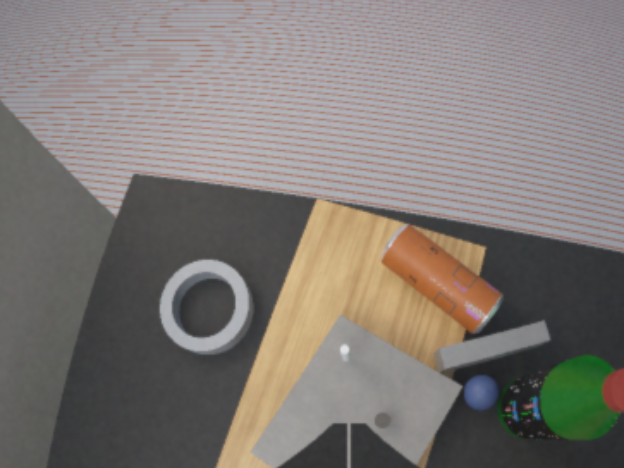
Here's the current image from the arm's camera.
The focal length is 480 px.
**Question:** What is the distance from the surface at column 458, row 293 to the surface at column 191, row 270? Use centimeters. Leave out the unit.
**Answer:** 29.5

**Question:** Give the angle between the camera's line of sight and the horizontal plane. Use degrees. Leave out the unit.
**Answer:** 66

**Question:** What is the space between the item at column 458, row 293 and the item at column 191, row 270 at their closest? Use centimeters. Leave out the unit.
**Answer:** 14.9

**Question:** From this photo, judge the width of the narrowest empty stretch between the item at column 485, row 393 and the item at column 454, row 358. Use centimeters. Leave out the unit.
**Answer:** 1.4

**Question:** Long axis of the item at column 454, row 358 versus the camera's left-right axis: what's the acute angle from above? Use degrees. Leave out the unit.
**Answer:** 10

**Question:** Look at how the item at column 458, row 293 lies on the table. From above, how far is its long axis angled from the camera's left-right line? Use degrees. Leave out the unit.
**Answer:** 42

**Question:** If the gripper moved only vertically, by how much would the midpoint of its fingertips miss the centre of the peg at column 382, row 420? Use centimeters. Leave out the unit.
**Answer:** 2.5

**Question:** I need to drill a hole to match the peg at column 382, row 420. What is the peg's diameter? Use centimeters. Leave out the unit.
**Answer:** 1.6

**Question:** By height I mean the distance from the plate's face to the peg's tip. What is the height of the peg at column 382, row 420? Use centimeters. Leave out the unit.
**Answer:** 1.4

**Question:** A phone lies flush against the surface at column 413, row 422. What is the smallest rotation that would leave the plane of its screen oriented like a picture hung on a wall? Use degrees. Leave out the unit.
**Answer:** 90

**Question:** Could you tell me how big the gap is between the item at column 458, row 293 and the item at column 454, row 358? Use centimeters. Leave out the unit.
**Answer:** 0.8

